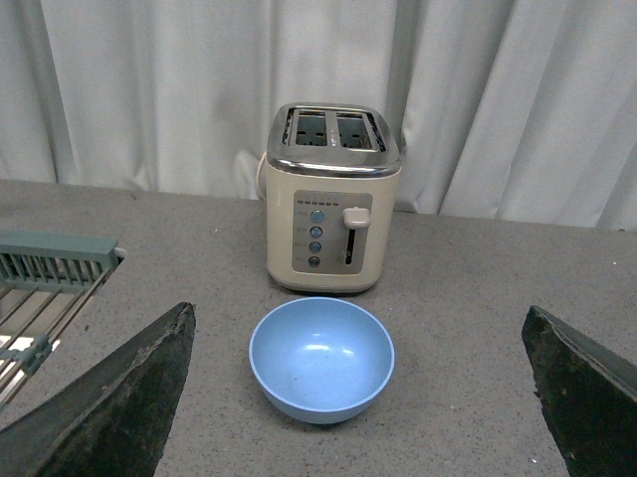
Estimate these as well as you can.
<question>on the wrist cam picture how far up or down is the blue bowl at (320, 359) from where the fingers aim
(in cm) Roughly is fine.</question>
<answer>down by 25 cm</answer>
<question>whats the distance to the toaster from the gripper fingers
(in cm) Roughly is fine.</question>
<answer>33 cm</answer>
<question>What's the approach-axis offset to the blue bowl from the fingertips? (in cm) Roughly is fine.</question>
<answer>23 cm</answer>
